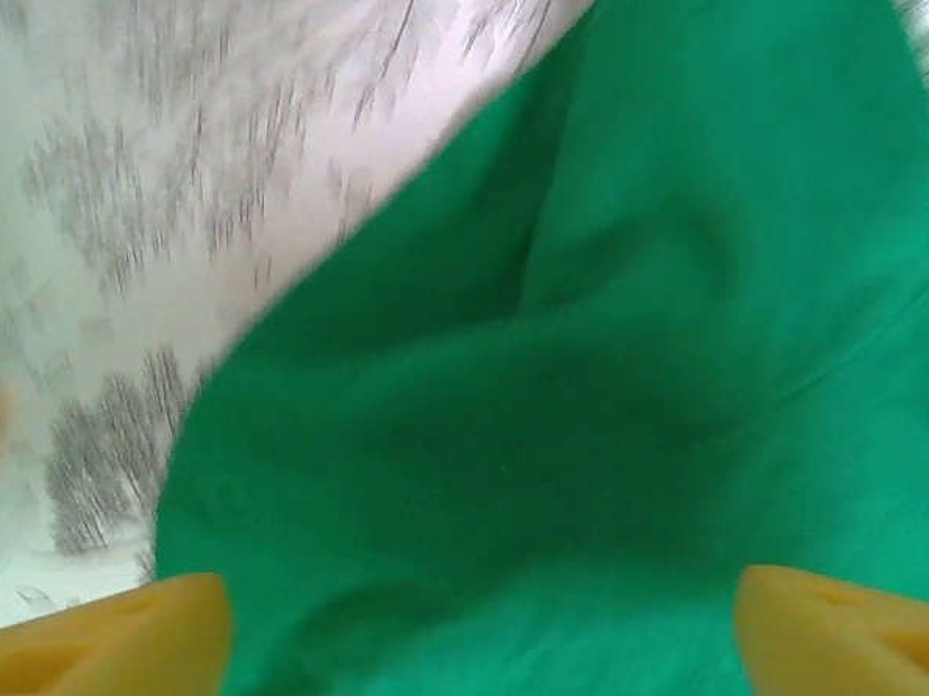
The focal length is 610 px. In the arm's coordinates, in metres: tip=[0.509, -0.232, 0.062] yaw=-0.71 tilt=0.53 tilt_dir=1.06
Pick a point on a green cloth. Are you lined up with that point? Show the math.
Green cloth: at (589, 392)
Spot straight below the gripper: (498, 550)
Offset right in the image ≈ 0.020 m
Offset up in the image ≈ 0.033 m
Image right, in the arm's axes = (cos(yaw), sin(yaw)) = (cos(-0.71), sin(-0.71)) = (0.758, -0.652)
Image up, in the arm's axes = (-sin(yaw), cos(yaw)) = (0.652, 0.758)
Move = offset right × image right + offset up × image up = 0.020 × (0.758, -0.652) + 0.033 × (0.652, 0.758) = (0.037, 0.012) m
Goal = tip + move = (0.509, -0.232) + (0.037, 0.012) = (0.546, -0.220) m
Distance to move = √(0.037² + 0.012²) = 0.039 m
Lined up (within 0.02 m)? 0.039 ≥ 0.02, so no
